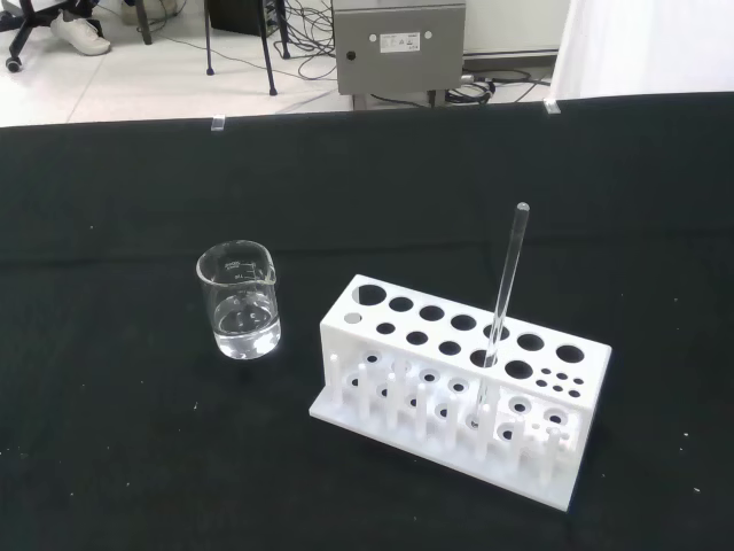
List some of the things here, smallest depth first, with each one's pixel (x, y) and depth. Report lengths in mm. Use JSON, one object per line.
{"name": "glass stirring rod", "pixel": [521, 219], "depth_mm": 439}
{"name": "white test tube rack", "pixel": [404, 370], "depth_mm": 580}
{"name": "glass beaker", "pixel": [237, 278], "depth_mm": 688}
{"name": "gray metal box", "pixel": [383, 46], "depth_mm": 2478}
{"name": "black cable", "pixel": [486, 90], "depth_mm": 2804}
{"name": "office chair", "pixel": [29, 20], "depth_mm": 3167}
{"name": "black cable", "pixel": [312, 18], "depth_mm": 3399}

